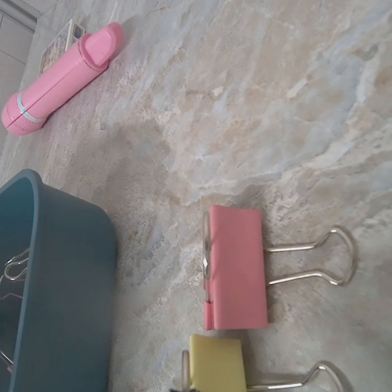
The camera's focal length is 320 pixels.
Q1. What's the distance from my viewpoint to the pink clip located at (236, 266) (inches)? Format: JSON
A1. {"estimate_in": 5.3}

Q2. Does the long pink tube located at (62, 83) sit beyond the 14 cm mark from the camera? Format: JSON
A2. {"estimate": true}

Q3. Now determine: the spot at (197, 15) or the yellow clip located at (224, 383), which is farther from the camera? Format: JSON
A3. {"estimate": "spot at (197, 15)"}

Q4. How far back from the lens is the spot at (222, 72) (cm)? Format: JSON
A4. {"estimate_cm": 20.0}

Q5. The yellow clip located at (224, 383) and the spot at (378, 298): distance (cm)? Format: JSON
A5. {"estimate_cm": 6.5}

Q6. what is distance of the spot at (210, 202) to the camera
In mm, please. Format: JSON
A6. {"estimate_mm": 179}

